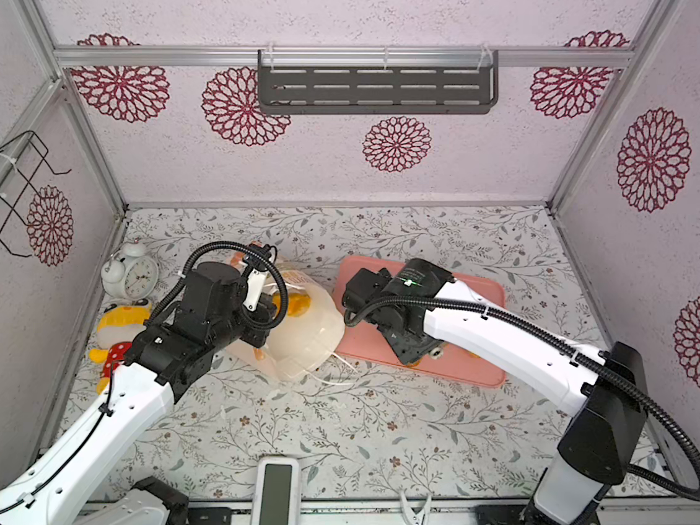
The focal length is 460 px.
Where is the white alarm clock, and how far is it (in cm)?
(133, 275), 99.9 cm
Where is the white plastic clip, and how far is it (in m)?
(417, 522), 0.753 m
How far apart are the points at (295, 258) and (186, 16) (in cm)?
56.9
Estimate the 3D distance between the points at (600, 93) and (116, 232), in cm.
123.6
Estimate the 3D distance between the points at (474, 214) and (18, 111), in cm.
105.6
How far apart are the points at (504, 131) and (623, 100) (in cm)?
24.6
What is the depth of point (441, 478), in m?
0.815
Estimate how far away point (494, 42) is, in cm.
94.4
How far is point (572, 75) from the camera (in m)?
1.005
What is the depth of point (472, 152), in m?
1.169
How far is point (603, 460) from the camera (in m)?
0.459
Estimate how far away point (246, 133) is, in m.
1.117
